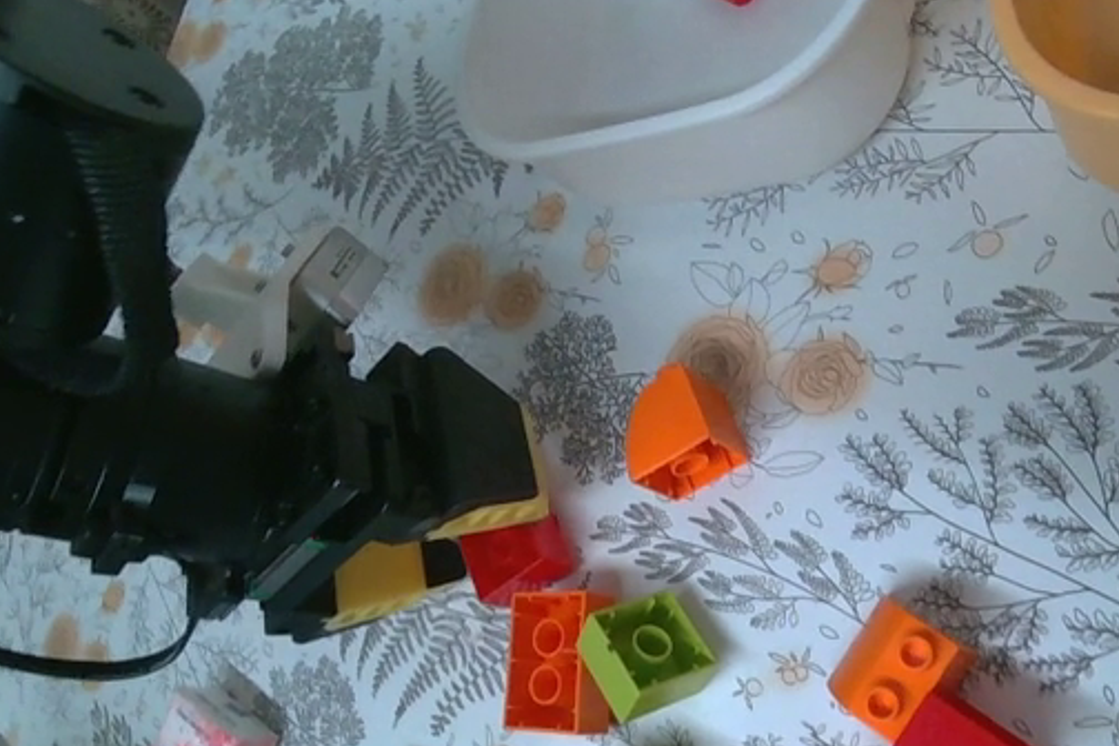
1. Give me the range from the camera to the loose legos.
roughly 27 cm
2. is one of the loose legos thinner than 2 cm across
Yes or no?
no
